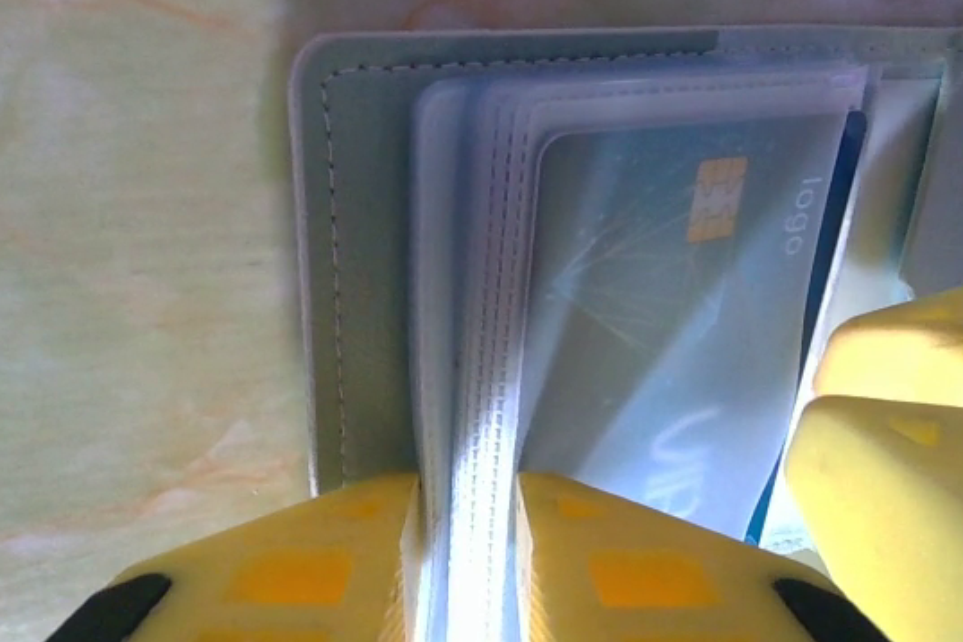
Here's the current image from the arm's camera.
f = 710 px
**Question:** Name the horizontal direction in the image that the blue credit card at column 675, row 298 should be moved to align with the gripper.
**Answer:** left

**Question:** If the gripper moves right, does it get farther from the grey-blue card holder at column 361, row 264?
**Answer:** yes

